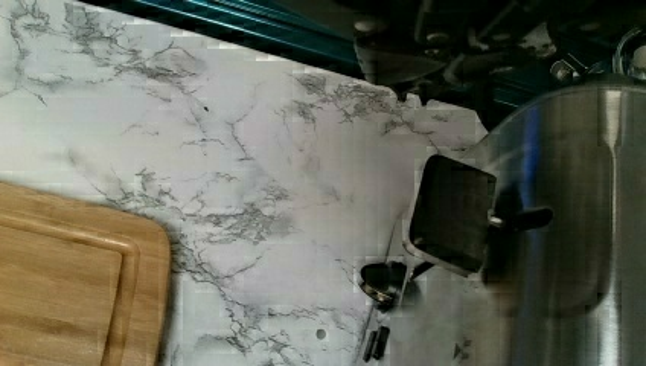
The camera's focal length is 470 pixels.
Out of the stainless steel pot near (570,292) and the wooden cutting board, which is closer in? the stainless steel pot
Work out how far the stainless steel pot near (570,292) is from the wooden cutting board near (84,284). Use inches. 9.1 in
